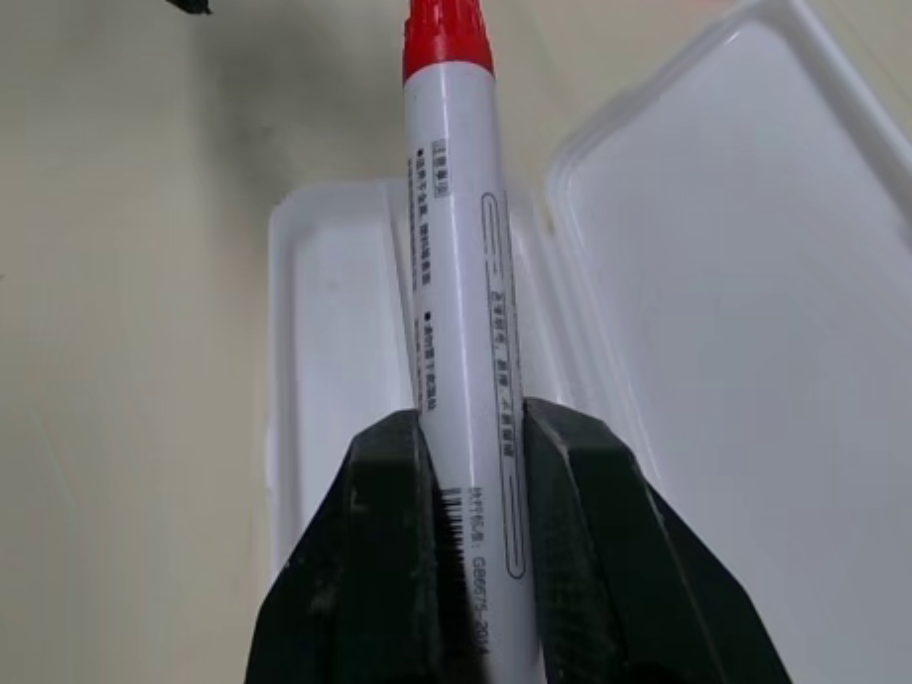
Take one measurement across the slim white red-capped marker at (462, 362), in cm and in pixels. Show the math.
Actual size ~ 1.3 cm
Endpoints: (418, 366), (519, 359)
Apparent size = sqrt((519 - 418)**2 + (366 - 359)**2) = 101 px
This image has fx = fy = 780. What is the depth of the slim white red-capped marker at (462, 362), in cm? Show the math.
Depth = focal length * actual size / apparent size = 780 * 1.3 / 101 = 10.0 cm
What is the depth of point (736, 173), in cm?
19.4
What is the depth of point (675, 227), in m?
0.21
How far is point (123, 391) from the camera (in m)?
0.23
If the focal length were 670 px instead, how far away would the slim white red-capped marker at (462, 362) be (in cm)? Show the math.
Depth = focal length * actual size / apparent size = 670 * 1.3 / 101 = 8.6 cm
